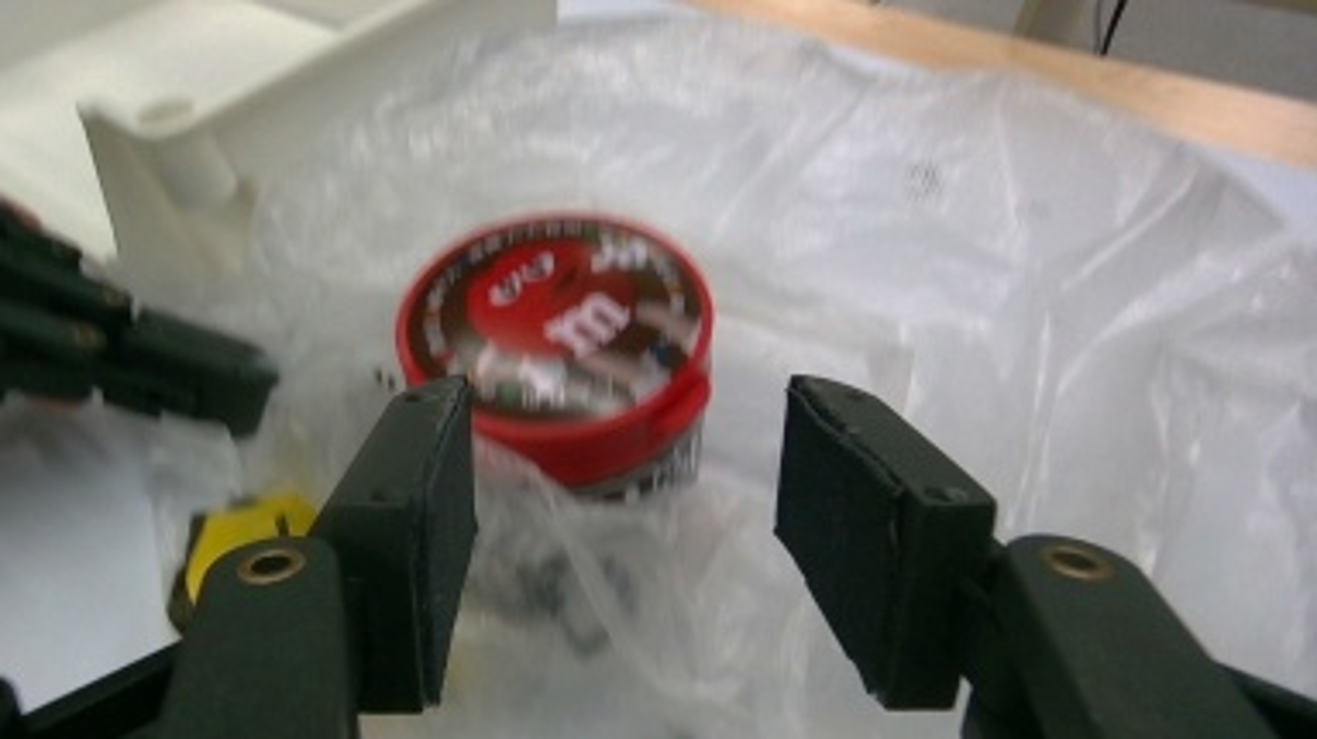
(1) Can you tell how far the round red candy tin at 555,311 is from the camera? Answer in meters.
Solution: 0.148 m.
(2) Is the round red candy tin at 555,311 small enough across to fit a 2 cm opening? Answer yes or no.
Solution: No.
